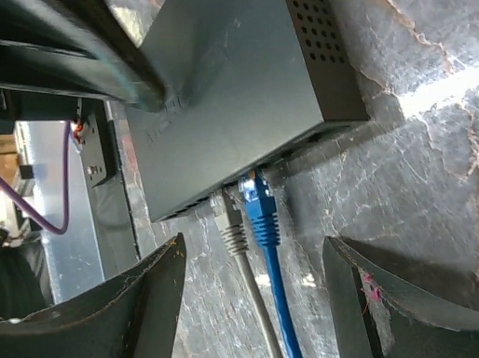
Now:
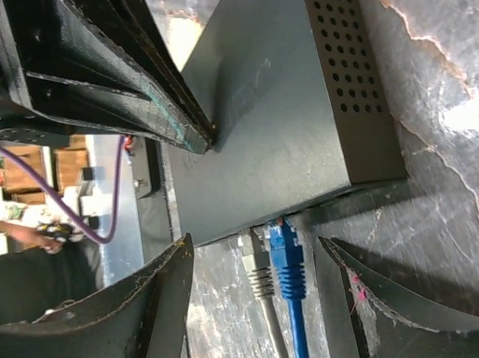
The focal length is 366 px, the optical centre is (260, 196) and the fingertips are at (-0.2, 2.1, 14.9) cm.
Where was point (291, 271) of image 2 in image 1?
[265, 219]
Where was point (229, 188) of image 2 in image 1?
[201, 149]
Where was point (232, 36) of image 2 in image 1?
[196, 4]
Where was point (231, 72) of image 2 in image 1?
[197, 37]
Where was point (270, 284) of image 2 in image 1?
[244, 240]
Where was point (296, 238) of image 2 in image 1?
[268, 190]
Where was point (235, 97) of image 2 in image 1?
[202, 60]
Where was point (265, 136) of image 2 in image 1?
[237, 93]
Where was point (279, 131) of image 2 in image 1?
[251, 86]
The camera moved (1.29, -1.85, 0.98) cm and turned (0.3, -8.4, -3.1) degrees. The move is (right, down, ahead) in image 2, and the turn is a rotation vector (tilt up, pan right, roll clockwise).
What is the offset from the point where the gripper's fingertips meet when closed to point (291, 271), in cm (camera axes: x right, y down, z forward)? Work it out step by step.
Same point in image 1: (265, 219)
Lens distortion: small
Without the rotation = (265, 219) rotated by (-0.3, 8.4, 3.1) degrees = (318, 223)
Parallax in y = 223 - 271 = -48 px
Pixels from centre = 223 - 196 = 27 px
Depth = (focal length × move down - pixels from centre × move ahead) / parallax = (366 × (-1.85) - 27 × 0.98) / (-48) = (-677.1 - 26.46) / (-48) = -703.56 / (-48) = 14.7 cm
Right of the camera = (x - centre x) × depth / focal length = (291 - 260) × 14.7 / 366 = 1.2 cm
Down from the camera = (y - centre y) × depth / focal length = (271 - 196) × 14.7 / 366 = 3.0 cm
Offset = (right, down, depth) - fingertips = (1.2, 3.0, 14.7) - (-0.2, 2.1, 14.9) = (1.4, 0.9, -0.2) cm
Between the fingers? yes
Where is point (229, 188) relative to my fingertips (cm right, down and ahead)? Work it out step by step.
Same point in image 1: (201, 149)
Lens distortion: small
Without the rotation = (201, 149) rotated by (-0.3, 8.4, 3.1) degrees = (258, 150)
Parallax in y = 150 - 188 = -38 px
Pixels from centre = 150 - 196 = -46 px
Depth = (focal length × move down - pixels from centre × move ahead) / parallax = (366 × (-1.85) - (-46) × 0.98) / (-38) = (-677.1 - (-45.08)) / (-38) = -632.02 / (-38) = 16.6 cm
Right of the camera = (x - centre x) × depth / focal length = (229 - 260) × 16.6 / 366 = -1.4 cm
Down from the camera = (y - centre y) × depth / focal length = (188 - 196) × 16.6 / 366 = -0.4 cm
Offset = (right, down, depth) - fingertips = (-1.4, -0.4, 16.6) - (-0.2, 2.1, 14.9) = (-1.2, -2.5, 1.7) cm
Between the fingers? no
